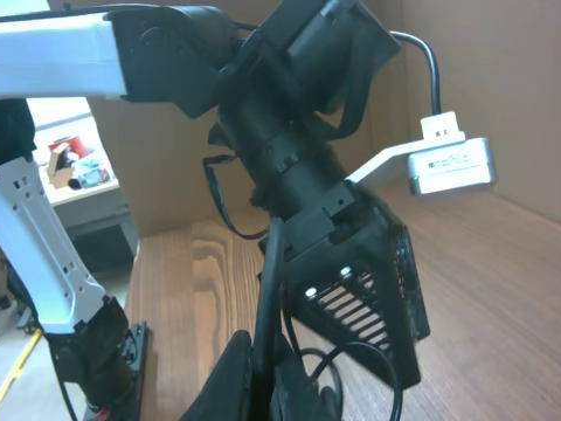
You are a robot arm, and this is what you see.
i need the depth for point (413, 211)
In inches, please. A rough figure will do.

Roughly 32 inches from the viewpoint.

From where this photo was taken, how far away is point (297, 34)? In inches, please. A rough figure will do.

9 inches.

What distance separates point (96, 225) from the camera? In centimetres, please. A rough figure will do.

Roughly 238 centimetres from the viewpoint.

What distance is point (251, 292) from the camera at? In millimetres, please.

I'd say 684 millimetres.

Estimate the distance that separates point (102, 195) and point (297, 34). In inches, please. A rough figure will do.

About 93 inches apart.

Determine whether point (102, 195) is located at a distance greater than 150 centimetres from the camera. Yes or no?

Yes

